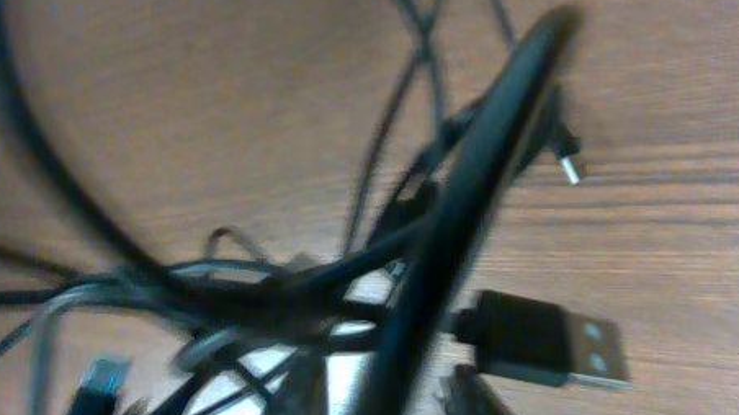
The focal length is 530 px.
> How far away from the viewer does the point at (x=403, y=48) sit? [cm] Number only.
30.0
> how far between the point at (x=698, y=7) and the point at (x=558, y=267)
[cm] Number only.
13.6
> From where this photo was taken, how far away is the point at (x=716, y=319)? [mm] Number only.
236
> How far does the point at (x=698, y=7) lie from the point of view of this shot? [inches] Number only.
8.6
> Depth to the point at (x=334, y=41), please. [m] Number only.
0.326
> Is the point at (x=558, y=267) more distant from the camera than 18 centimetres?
yes
